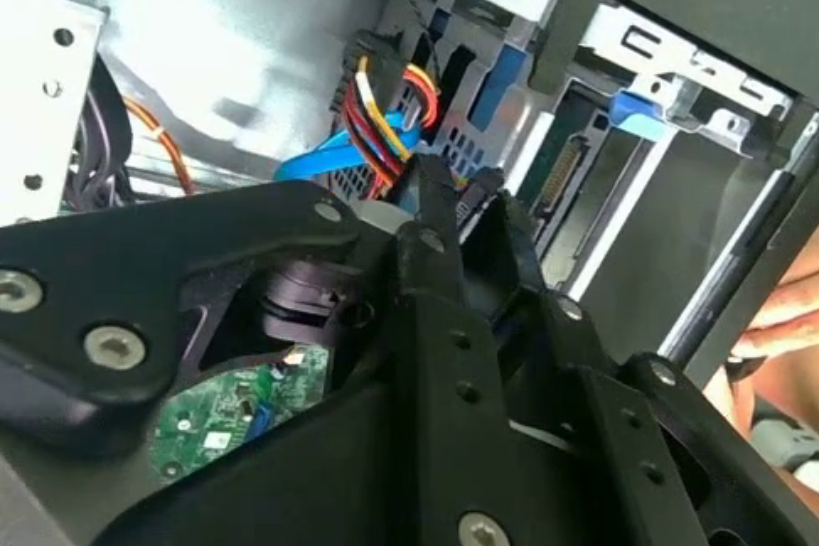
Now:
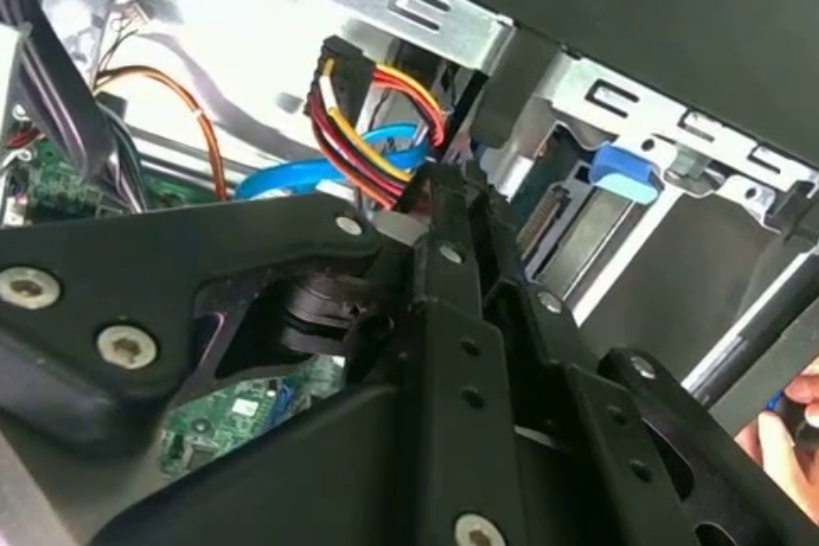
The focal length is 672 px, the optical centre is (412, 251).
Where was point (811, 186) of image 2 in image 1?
[782, 109]
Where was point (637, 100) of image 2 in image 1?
[660, 42]
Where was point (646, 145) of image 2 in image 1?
[654, 88]
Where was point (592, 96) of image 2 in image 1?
[625, 41]
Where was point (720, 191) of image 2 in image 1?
[708, 125]
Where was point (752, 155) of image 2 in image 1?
[742, 86]
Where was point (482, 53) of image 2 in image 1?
[541, 6]
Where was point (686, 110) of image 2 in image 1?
[696, 48]
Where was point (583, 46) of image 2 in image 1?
out of view
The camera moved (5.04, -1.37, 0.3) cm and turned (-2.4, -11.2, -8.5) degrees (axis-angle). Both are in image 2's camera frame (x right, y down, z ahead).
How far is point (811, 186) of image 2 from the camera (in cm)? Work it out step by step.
In image 1: (782, 109)
Lens distortion: small
Without the rotation = (782, 109) rotated by (2.4, 11.2, 8.5) degrees = (1004, 132)
Shift in x = 1004 − 811 = 193 px
Pixels from centre = 1004 − 412 = 592 px
Depth = (focal length × move right − pixels from centre × move ahead) / shift = (672 × 5.04 − 592 × 0.3) / 193 = (3386.88 − 177.6) / 193 = 3209.28 / 193 = 16.6 cm
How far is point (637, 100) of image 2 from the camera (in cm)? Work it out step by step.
In image 1: (660, 42)
Lens distortion: small
Without the rotation = (660, 42) rotated by (2.4, 11.2, 8.5) degrees = (863, 41)
Shift in x = 863 − 637 = 226 px
Pixels from centre = 863 − 412 = 451 px
Depth = (focal length × move right − pixels from centre × move ahead) / shift = (672 × 5.04 − 451 × 0.3) / 226 = (3386.88 − 135.3) / 226 = 3251.58 / 226 = 14.4 cm
